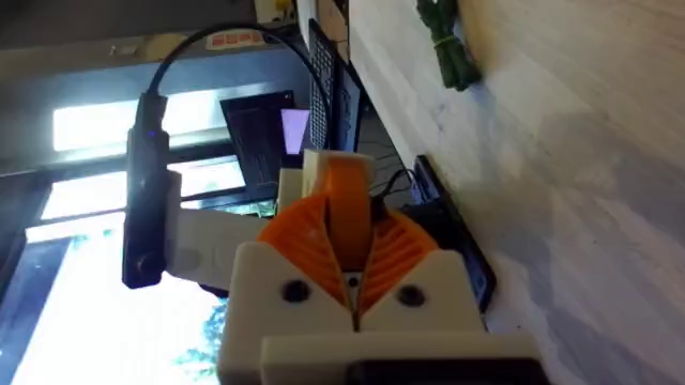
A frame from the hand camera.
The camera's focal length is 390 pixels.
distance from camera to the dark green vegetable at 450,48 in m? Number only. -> 0.35
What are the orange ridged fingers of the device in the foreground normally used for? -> Gripping objects
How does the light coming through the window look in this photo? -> Very bright and overexposed
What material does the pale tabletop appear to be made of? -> Wood
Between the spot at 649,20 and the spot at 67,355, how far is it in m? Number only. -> 3.50
